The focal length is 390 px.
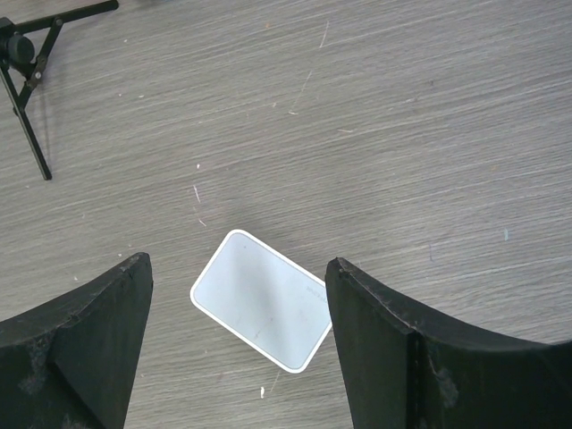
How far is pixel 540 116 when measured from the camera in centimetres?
33.6

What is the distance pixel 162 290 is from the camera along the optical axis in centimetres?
31.5

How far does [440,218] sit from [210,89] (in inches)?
8.91

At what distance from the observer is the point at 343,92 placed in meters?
0.346

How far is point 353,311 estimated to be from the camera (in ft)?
0.376

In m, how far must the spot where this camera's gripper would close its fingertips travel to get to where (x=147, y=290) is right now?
0.035

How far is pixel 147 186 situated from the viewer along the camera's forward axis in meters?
0.333

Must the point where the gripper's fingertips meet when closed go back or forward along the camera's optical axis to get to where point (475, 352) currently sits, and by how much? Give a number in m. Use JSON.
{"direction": "back", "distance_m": 0.091}

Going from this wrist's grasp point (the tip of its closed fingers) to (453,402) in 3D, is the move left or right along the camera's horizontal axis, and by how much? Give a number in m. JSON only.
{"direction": "right", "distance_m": 0.045}

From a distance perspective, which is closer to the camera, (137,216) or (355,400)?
(355,400)

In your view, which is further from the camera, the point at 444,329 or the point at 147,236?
the point at 147,236

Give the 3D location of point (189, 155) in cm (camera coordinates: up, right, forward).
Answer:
(5.3, -8.7, 33.8)

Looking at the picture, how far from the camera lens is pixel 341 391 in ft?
0.971

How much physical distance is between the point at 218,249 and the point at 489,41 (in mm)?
292

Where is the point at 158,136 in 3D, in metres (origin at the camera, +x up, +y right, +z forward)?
(0.071, -0.116, 0.343)

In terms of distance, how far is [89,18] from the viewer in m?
0.370

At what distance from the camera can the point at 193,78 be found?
0.353 meters

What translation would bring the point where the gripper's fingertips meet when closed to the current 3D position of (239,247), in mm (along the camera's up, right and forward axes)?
(-5, -18, 151)

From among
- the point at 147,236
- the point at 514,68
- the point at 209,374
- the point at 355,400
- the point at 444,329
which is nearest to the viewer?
the point at 444,329

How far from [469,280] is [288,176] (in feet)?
0.535

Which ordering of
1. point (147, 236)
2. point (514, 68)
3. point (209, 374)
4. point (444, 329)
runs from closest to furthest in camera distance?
point (444, 329), point (209, 374), point (147, 236), point (514, 68)

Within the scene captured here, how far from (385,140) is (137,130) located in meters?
0.221

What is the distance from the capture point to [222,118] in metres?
0.344

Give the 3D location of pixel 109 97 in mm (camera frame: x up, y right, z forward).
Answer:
(111, -168, 352)

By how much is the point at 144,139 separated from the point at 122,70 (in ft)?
0.253

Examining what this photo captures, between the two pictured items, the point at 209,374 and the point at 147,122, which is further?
the point at 147,122

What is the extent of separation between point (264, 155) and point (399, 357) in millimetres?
270
